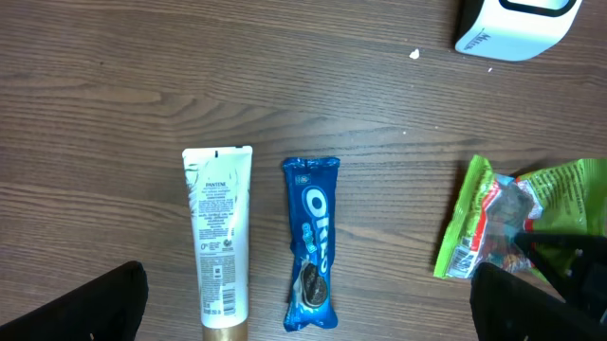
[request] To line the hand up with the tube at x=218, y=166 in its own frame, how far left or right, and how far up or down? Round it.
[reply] left by 10 centimeters, down by 7 centimeters
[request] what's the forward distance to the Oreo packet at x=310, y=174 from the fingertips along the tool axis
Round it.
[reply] 22 centimeters
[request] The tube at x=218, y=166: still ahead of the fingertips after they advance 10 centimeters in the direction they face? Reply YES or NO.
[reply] YES
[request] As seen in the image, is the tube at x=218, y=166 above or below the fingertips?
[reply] above
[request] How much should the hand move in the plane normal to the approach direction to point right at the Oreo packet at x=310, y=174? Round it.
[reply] right by 1 centimeter; down by 8 centimeters
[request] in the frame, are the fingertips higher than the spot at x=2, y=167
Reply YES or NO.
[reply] NO
